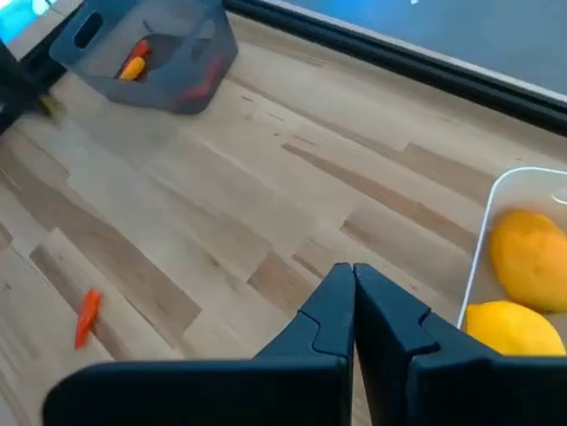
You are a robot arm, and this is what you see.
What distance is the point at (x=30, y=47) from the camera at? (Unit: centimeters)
67.0 centimeters
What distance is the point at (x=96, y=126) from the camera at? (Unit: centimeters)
53.7 centimeters
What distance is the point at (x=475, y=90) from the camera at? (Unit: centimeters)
35.7 centimeters
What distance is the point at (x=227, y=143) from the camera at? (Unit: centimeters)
44.9 centimeters
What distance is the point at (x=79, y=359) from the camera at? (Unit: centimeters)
39.2 centimeters
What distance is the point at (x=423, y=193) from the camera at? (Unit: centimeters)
34.6 centimeters
